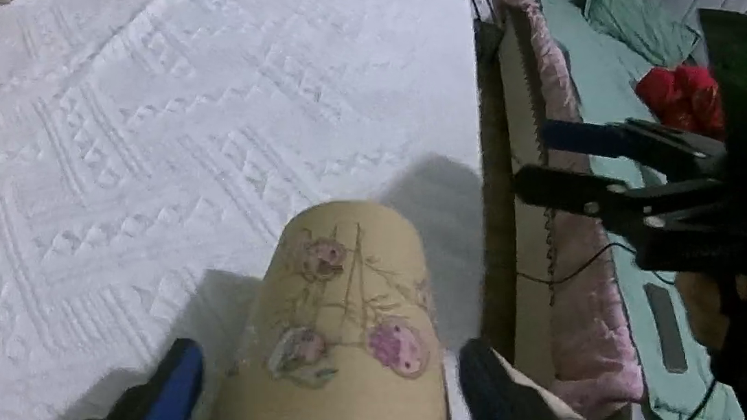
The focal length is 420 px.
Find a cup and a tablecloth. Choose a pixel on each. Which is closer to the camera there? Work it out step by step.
Cup: at (341, 356), depth ≈ 9.0 cm
Tablecloth: at (94, 123), depth ≈ 19.9 cm
Compare the depths: 9.0 < 19.9
Closer: cup
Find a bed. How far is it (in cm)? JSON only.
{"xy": [602, 75], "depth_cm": 110.5}
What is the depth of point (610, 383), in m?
0.472
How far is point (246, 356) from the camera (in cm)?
10.0
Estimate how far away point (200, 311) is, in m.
0.157
